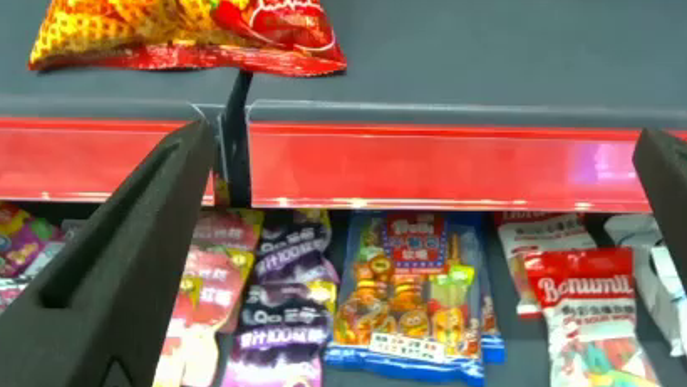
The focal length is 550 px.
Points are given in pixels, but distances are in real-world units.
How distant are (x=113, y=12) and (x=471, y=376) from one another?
1.422ft

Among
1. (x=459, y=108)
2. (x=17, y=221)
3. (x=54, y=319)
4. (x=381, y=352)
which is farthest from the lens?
(x=17, y=221)

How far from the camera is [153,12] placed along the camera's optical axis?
242mm

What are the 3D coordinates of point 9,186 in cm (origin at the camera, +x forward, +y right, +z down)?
(26.6, -15.2, -0.3)

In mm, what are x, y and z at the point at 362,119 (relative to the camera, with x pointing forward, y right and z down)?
(241, 9, -32)

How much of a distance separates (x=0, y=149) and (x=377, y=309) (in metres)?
0.380

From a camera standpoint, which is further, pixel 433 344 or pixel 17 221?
pixel 17 221

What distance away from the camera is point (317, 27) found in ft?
0.839

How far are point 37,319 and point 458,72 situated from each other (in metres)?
0.215

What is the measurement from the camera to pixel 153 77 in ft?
0.869

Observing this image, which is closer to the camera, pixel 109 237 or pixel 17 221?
pixel 109 237

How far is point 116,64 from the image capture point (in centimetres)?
26.9

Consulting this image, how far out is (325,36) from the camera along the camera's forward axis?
25.9cm

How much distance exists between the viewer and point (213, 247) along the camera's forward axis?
0.641 metres

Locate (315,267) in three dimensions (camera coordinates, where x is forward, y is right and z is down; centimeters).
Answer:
(61.6, -2.8, 8.1)

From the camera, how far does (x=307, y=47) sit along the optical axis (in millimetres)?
260

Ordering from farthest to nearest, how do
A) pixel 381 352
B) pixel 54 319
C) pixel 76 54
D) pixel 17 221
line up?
pixel 17 221 → pixel 381 352 → pixel 76 54 → pixel 54 319

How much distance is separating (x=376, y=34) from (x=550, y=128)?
10.6 cm

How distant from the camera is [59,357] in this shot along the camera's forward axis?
0.075 m

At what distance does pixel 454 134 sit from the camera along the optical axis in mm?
233

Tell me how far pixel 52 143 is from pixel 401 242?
411 millimetres

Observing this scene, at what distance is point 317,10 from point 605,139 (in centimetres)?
14.1
